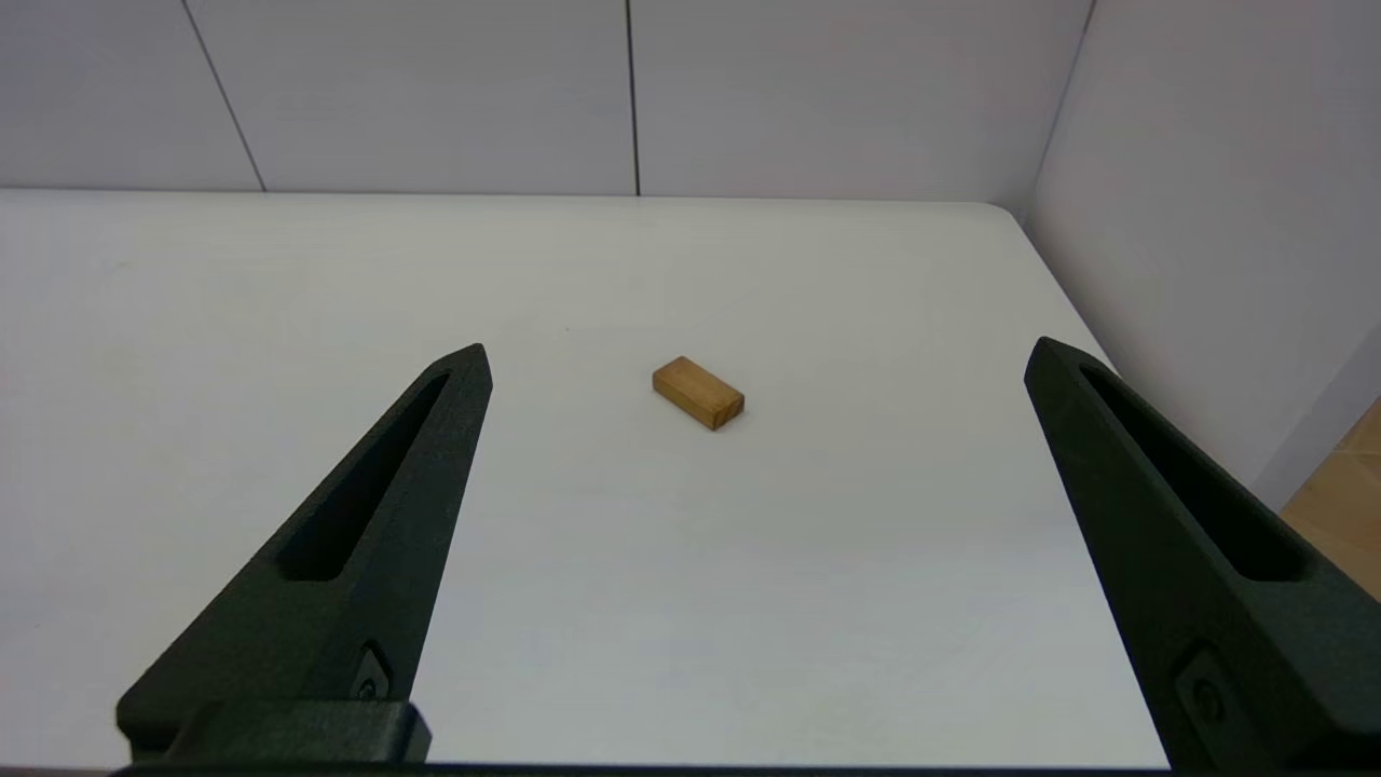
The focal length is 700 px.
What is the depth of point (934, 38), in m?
0.602
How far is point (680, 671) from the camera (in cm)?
31.4
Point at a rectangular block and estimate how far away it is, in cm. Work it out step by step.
Position in the image: (699, 393)
Edge pixels: (662, 367), (735, 418)
Size in pixels = √((735 − 662)² + (418 − 367)²) = 89 px
Actual size ≈ 6.0 cm
Distance from the camera = focal length × actual size ÷ size in pixels = 700 × 6.0 ÷ 89 = 47.2 cm
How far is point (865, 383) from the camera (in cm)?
47.2
